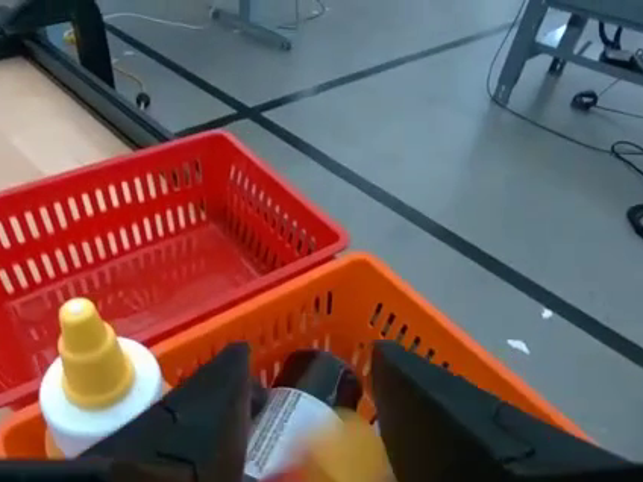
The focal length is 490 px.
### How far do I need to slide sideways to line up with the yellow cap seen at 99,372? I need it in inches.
Probably 1.7 in left.

